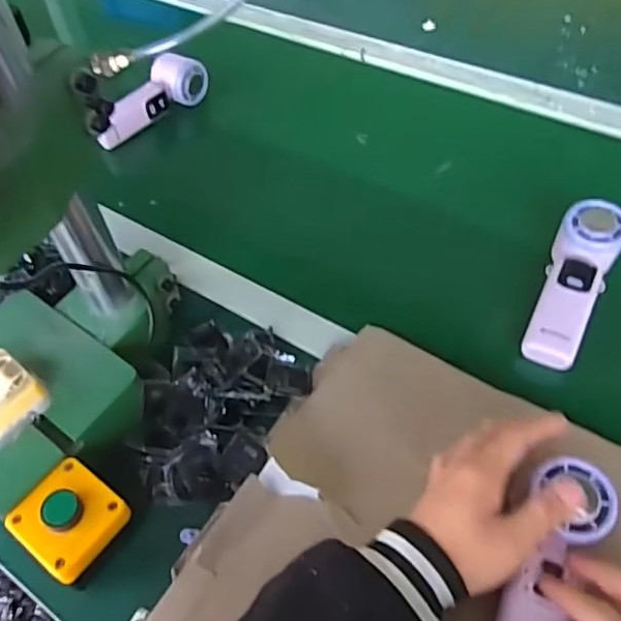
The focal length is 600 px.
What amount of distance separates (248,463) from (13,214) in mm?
268

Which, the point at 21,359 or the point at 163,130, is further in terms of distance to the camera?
the point at 163,130

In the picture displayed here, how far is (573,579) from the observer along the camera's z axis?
1.317ft

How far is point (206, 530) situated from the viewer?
1.507ft

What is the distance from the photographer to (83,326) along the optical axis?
1.701 feet

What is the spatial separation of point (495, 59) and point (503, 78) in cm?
3.9

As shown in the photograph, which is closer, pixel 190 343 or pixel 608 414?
pixel 190 343

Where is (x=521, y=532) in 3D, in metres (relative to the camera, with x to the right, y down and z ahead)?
(0.129, 0.138, 0.378)

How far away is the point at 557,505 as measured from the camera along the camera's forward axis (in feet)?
1.291

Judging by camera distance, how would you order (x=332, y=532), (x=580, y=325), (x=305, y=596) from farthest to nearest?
(x=580, y=325)
(x=332, y=532)
(x=305, y=596)

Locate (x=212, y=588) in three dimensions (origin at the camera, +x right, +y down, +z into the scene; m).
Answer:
(-0.074, 0.208, 0.438)

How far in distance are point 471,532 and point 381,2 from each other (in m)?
0.794

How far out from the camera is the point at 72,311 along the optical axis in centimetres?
53.0

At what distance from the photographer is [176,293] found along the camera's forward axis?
0.591 m

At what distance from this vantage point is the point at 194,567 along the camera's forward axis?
0.444m

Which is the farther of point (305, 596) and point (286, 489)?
point (286, 489)

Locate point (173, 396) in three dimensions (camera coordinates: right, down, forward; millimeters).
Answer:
(-124, 78, 523)

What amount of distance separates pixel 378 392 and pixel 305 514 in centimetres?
12.3

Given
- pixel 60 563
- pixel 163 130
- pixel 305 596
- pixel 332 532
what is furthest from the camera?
pixel 163 130

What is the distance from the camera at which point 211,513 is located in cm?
46.7

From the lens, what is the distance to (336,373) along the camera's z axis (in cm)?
53.7

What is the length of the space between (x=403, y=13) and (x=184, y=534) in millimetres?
772

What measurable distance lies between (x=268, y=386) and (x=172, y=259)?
0.623 feet
